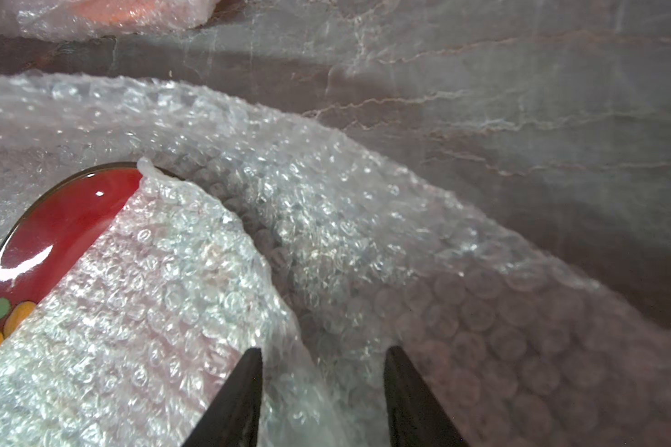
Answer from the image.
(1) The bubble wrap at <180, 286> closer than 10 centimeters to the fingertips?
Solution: yep
